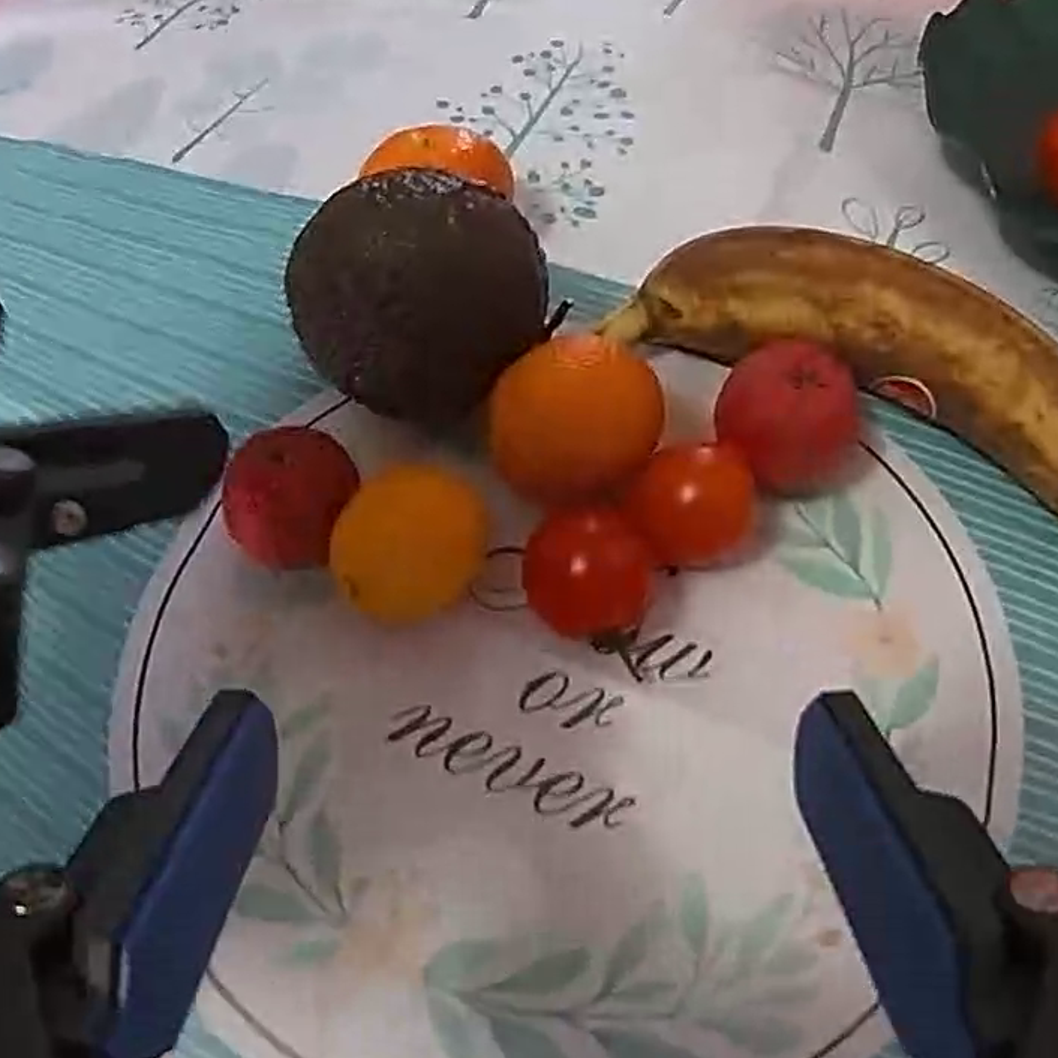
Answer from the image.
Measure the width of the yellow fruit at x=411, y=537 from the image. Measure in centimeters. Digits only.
3.1
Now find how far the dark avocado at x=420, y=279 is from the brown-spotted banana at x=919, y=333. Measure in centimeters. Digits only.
11.7
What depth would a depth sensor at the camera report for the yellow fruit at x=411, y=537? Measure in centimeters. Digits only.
18.5
